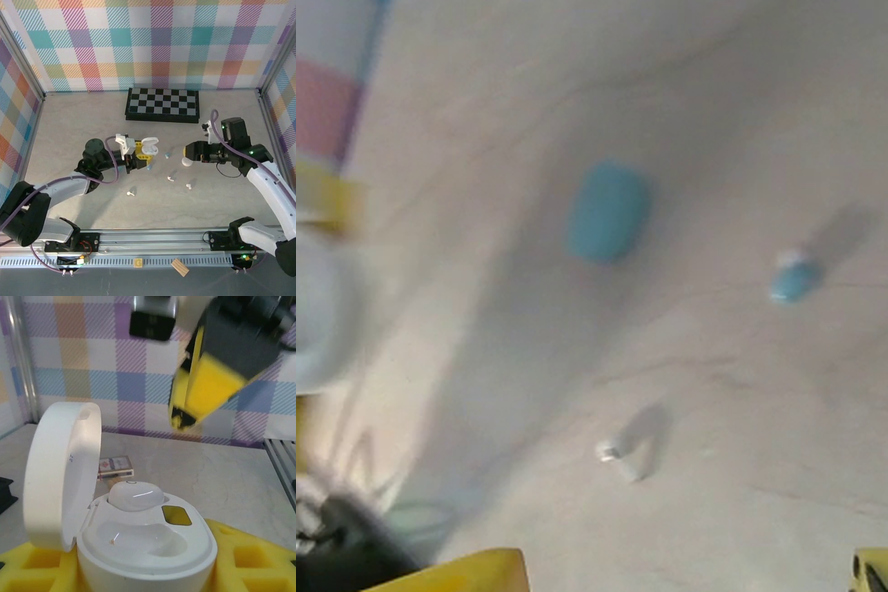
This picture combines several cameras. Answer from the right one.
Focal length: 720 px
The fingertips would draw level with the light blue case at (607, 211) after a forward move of 12.7 inches.
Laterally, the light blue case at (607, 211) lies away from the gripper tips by 1.7 inches to the left.
